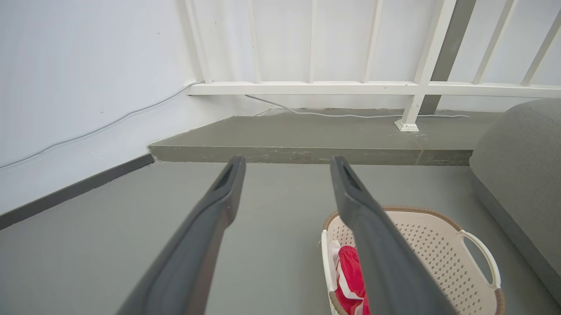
how far away is the surface at column 466, row 37 from the camera in this shot
Tell me briefly.
Around 819 mm.

Is the gap between the camera and the surface at column 499, row 25 smaller than 400 mm? (Y/N)
N.

From the camera, how far is the surface at column 73, row 203? Answer in a sentence.
It's roughly 700 mm from the lens.

distance camera the surface at column 516, row 189
Answer in a sentence.
The camera is 462 mm from the surface at column 516, row 189.

Estimate how far from the lens the surface at column 494, row 103 is. Tell me briefly.
Approximately 961 mm.

Need depth of the surface at column 517, row 71 from the camera. Tell me briefly.
778 mm or so.

What's the z-distance of the surface at column 449, row 138 from the camera? Answer in a sentence.
The depth is 795 mm.

